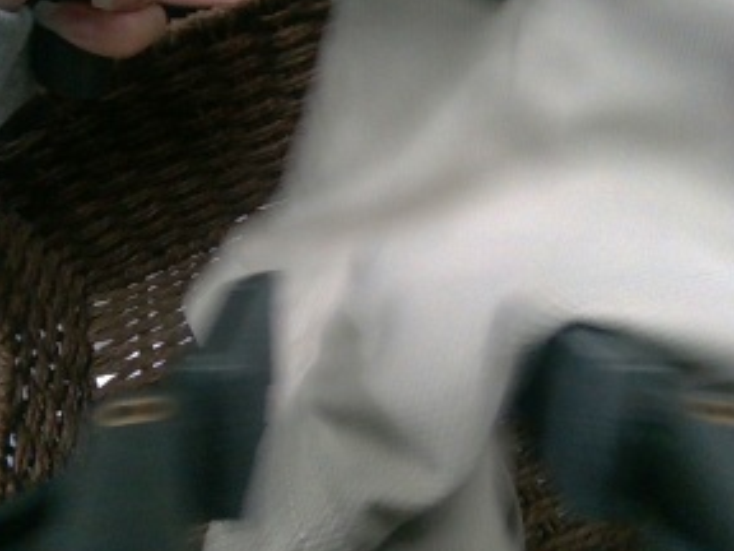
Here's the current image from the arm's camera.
**depth from camera for point (488, 381)
Use inches. Digits only.**
3.3

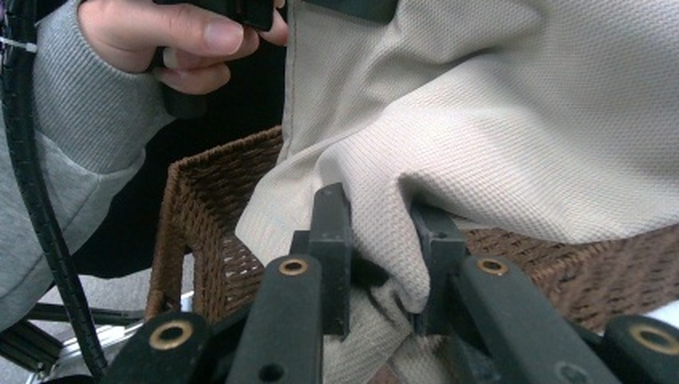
**depth from camera for point (530, 188)
Use inches. Digits only.**
3.1

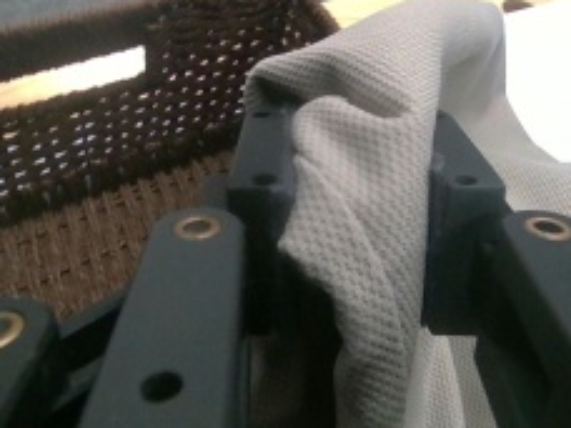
**depth from camera for point (159, 239)
Use inches. Digits only.**
3.0

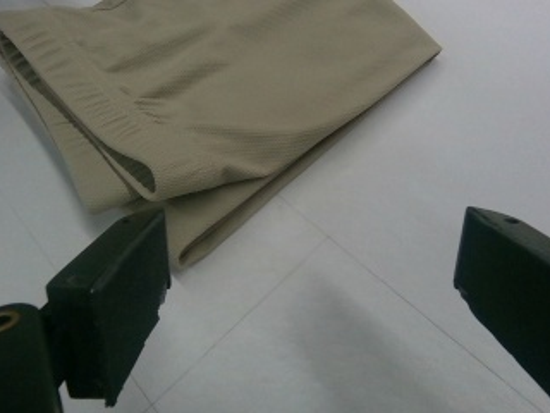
**depth from camera for point (86, 21)
Use inches. Digits only.**
7.8

